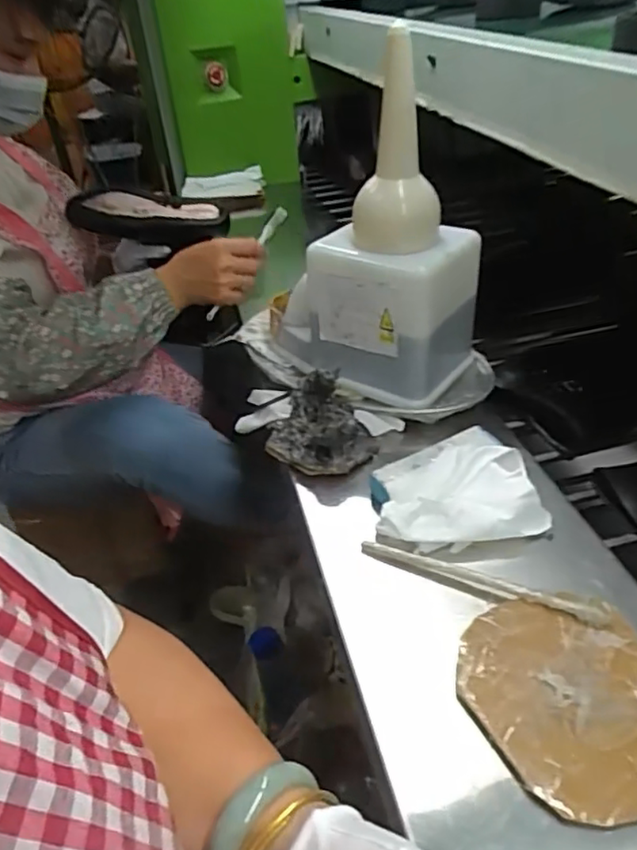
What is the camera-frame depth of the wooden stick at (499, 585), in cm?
49.3
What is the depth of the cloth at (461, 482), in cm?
56.9
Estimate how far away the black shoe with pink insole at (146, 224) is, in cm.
102.0
